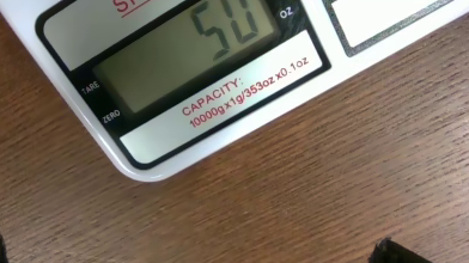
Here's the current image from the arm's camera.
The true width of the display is 2 centimetres.
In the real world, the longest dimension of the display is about 5 centimetres.
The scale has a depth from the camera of 11 centimetres.
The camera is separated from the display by 11 centimetres.
